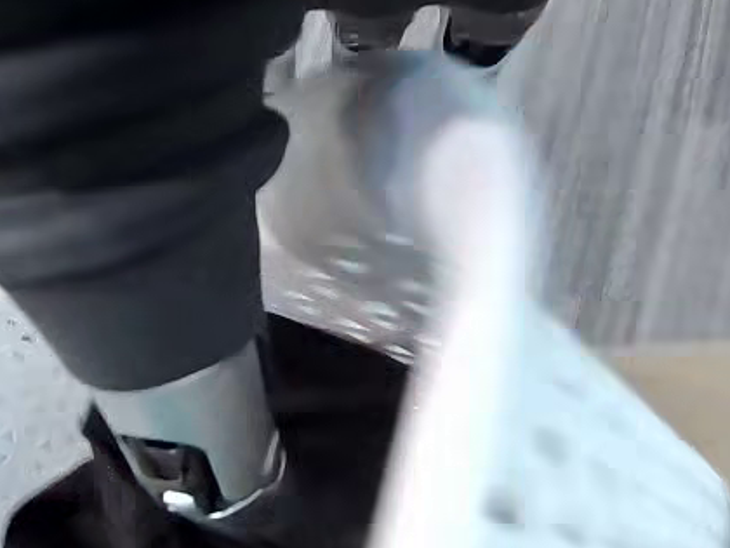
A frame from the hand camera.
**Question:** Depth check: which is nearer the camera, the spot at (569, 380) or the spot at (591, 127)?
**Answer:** the spot at (569, 380)

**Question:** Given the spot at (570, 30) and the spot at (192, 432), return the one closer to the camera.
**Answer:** the spot at (192, 432)

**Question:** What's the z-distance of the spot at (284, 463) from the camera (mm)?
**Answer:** 99 mm

